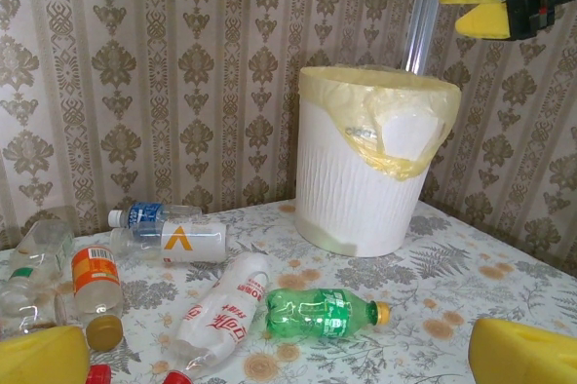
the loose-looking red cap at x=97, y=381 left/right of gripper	left
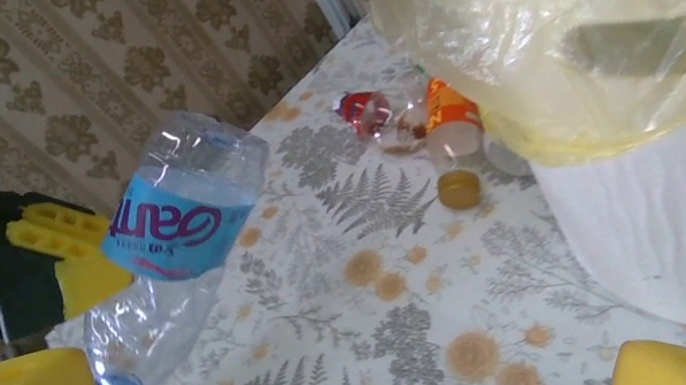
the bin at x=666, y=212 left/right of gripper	right
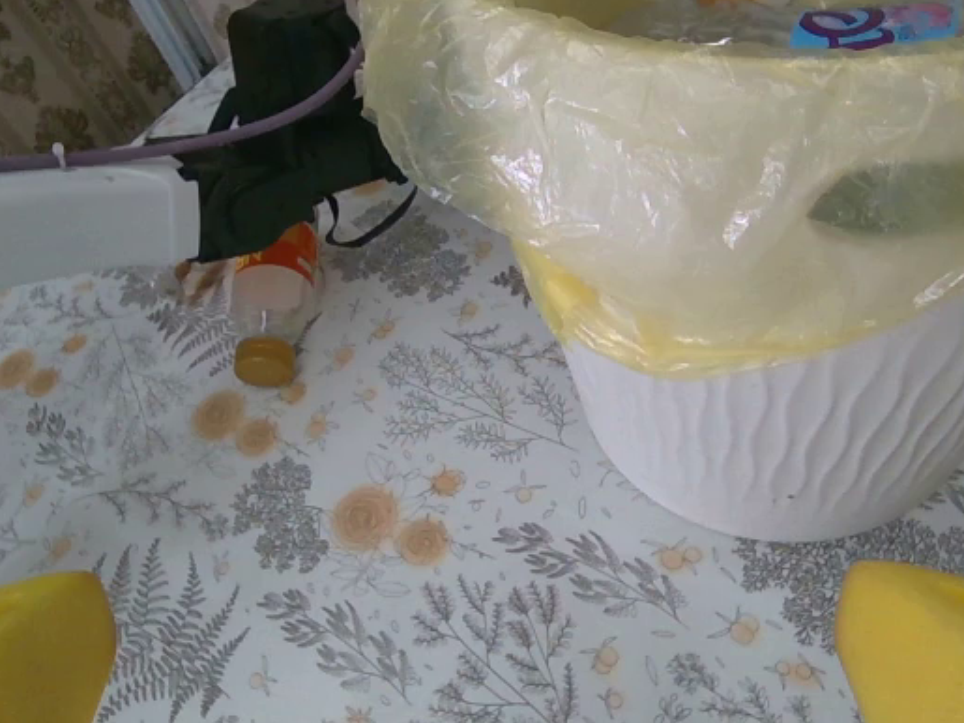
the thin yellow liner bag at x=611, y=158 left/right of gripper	right
